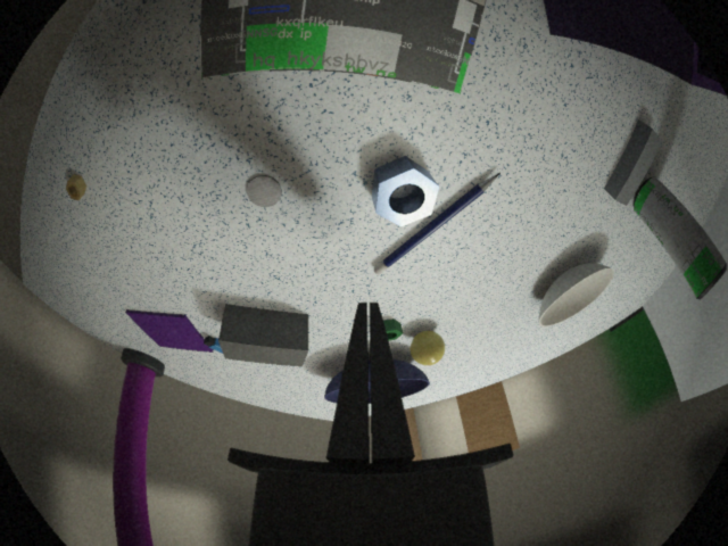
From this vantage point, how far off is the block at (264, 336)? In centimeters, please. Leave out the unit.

20.4

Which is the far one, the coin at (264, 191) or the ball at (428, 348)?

ball

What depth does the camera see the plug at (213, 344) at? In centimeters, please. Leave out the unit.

24.9

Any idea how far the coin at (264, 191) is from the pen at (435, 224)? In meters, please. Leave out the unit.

0.107

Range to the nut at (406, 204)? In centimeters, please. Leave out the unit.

14.1

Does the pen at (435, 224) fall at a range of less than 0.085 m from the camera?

No

